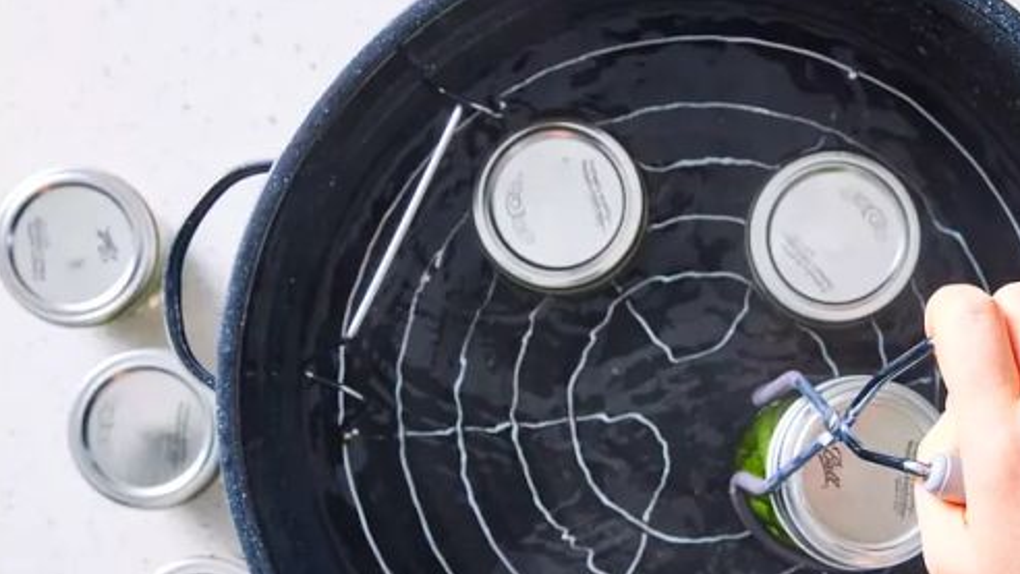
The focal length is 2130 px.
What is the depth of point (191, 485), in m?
0.89
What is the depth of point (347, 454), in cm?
85.7
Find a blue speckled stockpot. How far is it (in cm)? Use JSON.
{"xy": [312, 295], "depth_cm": 83.8}
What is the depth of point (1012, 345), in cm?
71.8
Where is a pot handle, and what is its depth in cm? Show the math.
Location: (181, 257)
Edge pixels: (175, 355), (224, 173)
Apparent size = √((224 − 175)² + (355 − 173)²) = 188 px
True size ≈ 7.2 cm
Distance = focal length × true size / apparent size = 2130 × 7.2 / 188 = 81.6 cm
